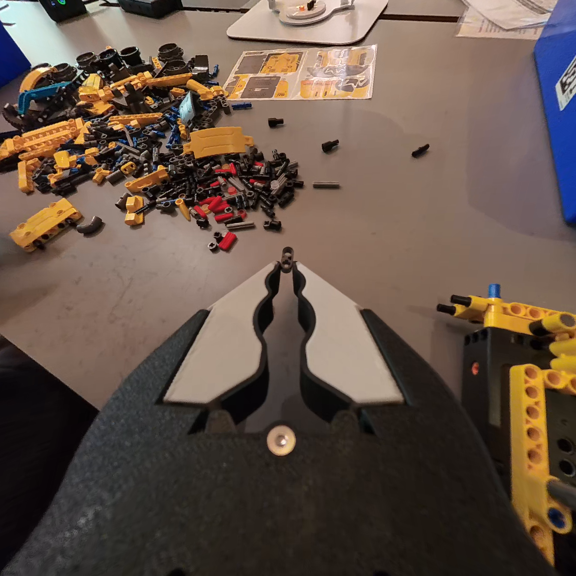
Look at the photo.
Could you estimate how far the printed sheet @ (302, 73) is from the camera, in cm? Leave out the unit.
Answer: 31.4
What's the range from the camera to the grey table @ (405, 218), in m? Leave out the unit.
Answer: 0.194
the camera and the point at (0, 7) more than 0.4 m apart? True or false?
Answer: true
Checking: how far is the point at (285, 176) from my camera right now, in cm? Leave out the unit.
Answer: 22.4
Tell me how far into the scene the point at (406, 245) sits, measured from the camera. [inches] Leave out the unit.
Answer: 7.2
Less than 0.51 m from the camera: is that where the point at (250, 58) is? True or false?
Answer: true
